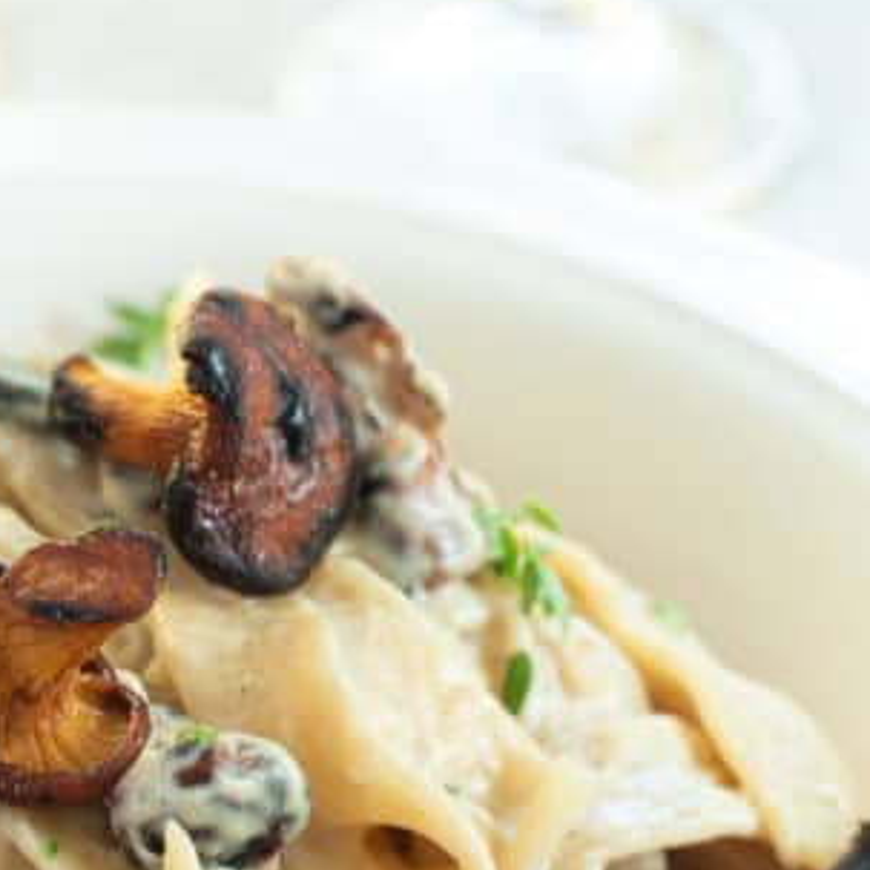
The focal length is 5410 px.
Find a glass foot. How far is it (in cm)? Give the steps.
Pixel: (567, 78)
Edges: (300, 44), (805, 122)
Apparent span = √((805 - 300)² + (122 - 44)²) = 511 px
True span ≈ 7.0 cm
Depth = focal length · true span / apparent span = 5410 · 7.0 / 511 = 74.1 cm
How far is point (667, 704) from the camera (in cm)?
54.3
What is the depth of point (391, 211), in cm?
61.0
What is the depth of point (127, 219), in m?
0.623
